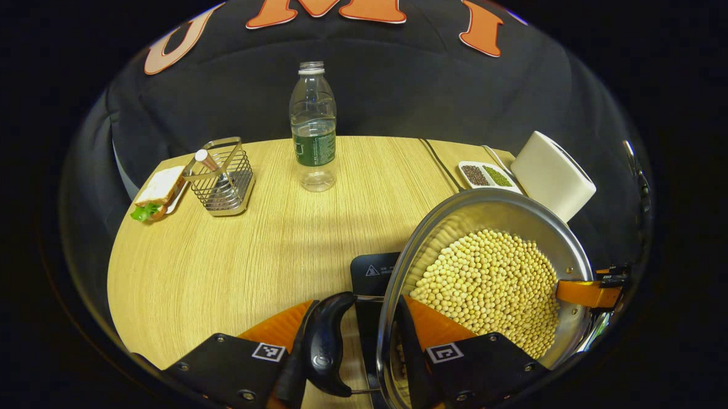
> How far is point (328, 271) from me, looking through this camera in centimetres? A rough figure will do.
22 centimetres
> Q: distance between point (256, 250) and the pot at (489, 225) in centimetres? A rough figure will do.
29 centimetres
> Please report the distance between the lens and the induction cooktop at (372, 271). Answer in centimetres. A rough figure will do.
20 centimetres
> How far apart, point to point, are point (479, 98) and the induction cooktop at (372, 271) in centimetres? A rough figure will do.
56 centimetres
> Please report the distance between the lens and the pot at (489, 225). Answer in centimetres. A rough figure will do.
19 centimetres
> At what distance from the camera does point (256, 250) appear in centimetres? A rough figure will do.
22 centimetres
> At what distance from the camera does point (291, 322) appear in centimetres? A rough figure will do.
9 centimetres
> Kindly provide the distance between point (291, 322) and point (322, 161). Answer in centimetres. A rough figure will do.
21 centimetres
